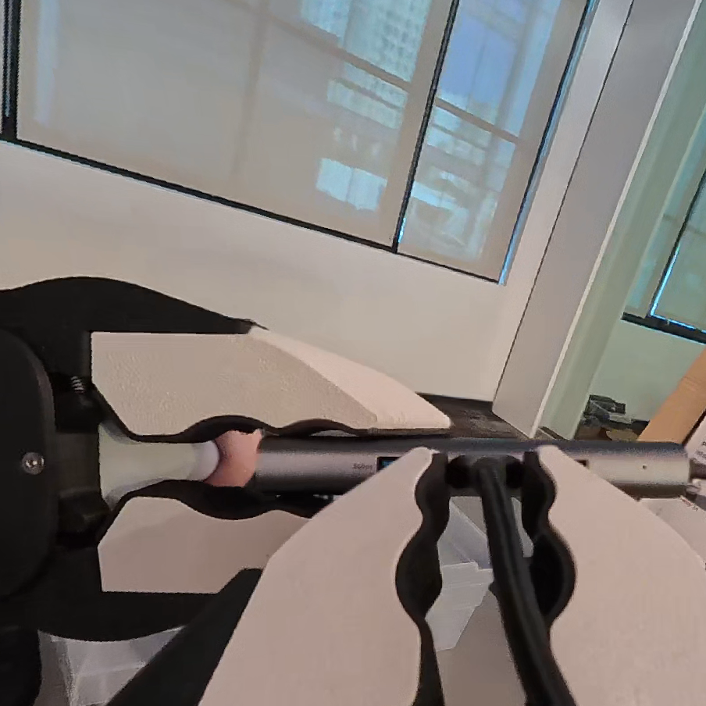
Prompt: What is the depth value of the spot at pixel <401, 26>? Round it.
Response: 3.1 m.

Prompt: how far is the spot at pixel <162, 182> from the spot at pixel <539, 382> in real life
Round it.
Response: 2.1 m.

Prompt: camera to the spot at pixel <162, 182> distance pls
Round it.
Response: 2.9 m.

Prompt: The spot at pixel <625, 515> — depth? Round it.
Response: 0.1 m.

